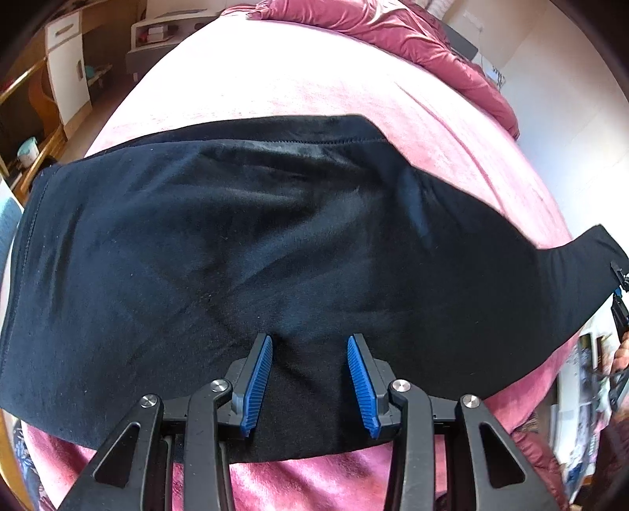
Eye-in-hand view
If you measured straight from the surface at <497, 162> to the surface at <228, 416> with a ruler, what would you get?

0.660 m

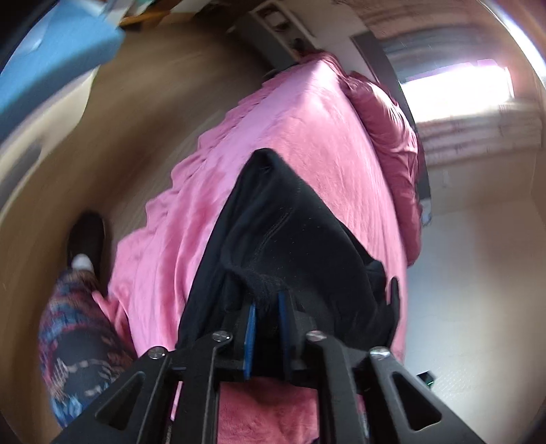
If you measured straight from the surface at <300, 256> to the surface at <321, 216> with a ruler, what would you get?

0.055 m

